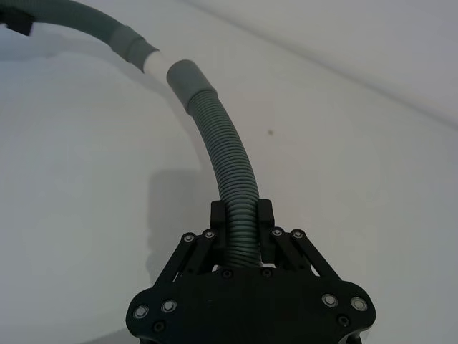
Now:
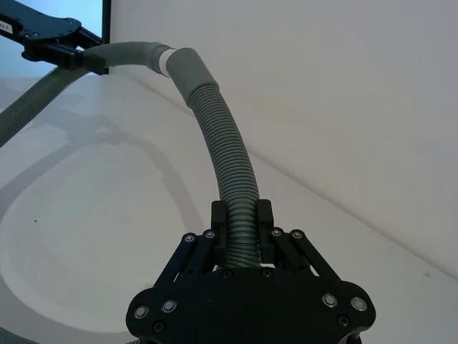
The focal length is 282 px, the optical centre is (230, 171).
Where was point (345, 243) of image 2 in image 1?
[399, 142]
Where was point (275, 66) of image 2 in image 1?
out of view
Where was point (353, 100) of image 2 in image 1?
out of view
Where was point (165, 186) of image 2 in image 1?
[112, 96]
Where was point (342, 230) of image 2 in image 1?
[390, 123]
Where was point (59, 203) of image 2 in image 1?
out of view
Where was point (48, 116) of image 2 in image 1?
out of view
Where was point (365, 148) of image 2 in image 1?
out of view
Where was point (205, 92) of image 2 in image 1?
moved
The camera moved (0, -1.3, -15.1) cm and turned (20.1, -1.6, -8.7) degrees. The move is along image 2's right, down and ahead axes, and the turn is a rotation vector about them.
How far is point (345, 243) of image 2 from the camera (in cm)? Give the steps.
Same point in image 1: (399, 142)
Lens distortion: small
Without the rotation = (399, 142) rotated by (-20.1, 1.6, 8.7) degrees = (412, 271)
Shift in x = 412 − 345 = 67 px
Pixels from centre = 412 − 230 = 182 px
Depth = (focal length × move right − pixels from centre × move ahead) ÷ shift = (282 × 0 − 182 × (-15.1)) ÷ 67 = (0 − (-2748.2)) ÷ 67 = 2748.2 ÷ 67 = 41.0 cm
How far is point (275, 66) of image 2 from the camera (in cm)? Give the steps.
Same point in image 1: out of view, so can't triangulate
Estimated depth ≈ 48.8 cm
